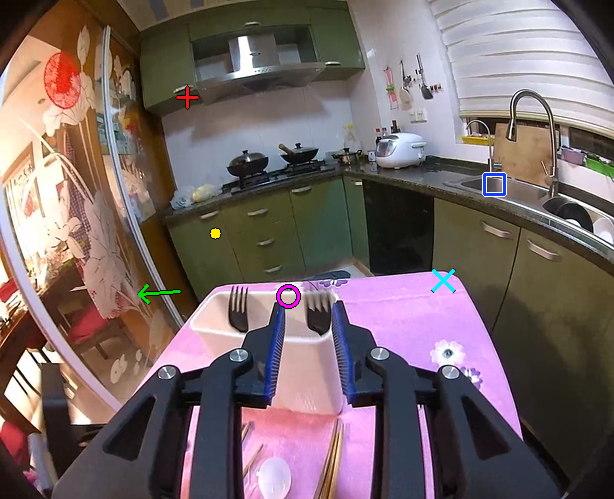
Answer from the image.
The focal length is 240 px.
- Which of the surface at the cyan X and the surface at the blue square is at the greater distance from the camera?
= surface at the blue square
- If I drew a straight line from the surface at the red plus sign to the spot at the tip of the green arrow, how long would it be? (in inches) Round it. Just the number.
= 57
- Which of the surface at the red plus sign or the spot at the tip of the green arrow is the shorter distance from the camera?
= spot at the tip of the green arrow
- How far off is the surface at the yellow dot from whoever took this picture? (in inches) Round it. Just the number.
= 60
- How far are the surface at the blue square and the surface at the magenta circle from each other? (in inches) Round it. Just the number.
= 40
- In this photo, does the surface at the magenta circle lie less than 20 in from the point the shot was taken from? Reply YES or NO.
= YES
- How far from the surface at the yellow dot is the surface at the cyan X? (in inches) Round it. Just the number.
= 56
